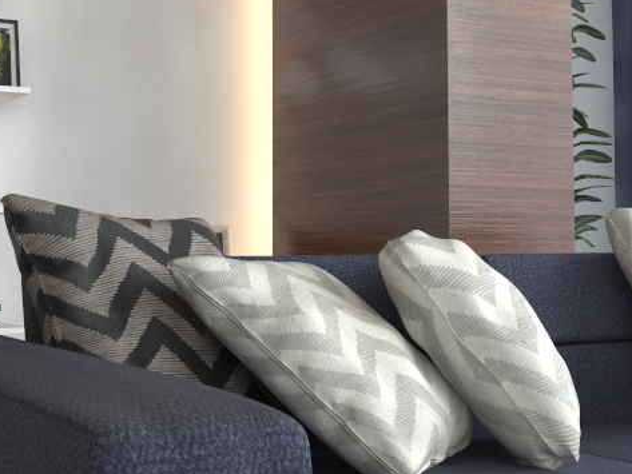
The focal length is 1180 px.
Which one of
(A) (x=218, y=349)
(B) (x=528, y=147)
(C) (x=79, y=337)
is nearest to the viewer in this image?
(C) (x=79, y=337)

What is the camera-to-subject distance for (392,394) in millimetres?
1518

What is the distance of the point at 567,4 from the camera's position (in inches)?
136

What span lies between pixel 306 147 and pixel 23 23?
1011 mm

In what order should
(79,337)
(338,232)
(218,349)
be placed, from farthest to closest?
(338,232) > (218,349) > (79,337)

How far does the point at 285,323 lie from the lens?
151 cm

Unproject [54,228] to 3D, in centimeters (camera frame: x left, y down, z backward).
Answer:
(33, -1, -150)

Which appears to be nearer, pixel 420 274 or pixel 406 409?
pixel 406 409

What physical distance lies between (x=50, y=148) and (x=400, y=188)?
1208mm

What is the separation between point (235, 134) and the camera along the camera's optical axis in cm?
421

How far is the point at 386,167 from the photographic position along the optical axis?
351cm

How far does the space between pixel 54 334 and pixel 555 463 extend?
69 centimetres

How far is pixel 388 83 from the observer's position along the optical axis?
3501 millimetres

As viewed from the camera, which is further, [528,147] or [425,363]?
[528,147]

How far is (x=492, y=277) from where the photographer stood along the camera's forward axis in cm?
172

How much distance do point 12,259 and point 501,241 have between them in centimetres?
158

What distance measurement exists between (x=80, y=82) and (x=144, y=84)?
0.75 feet

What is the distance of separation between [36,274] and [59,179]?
2.45 meters

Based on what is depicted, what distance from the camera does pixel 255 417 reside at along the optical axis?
90 cm

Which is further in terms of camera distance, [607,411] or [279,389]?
[607,411]

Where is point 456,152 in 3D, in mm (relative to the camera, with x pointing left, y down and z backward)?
(-388, -233, -3254)

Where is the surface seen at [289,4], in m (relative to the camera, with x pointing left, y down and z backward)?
(0.09, -0.80, -4.04)

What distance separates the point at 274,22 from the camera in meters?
4.13
